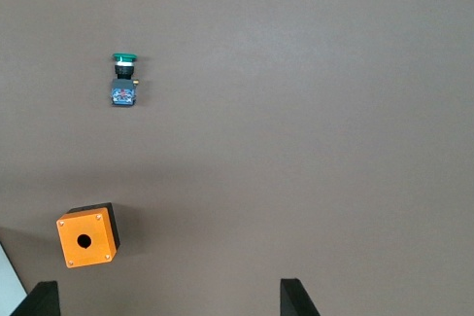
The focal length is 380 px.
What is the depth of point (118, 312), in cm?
65.5
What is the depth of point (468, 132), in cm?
59.9
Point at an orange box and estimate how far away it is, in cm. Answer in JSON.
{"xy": [87, 228], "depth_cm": 56.9}
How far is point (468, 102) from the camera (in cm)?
59.2
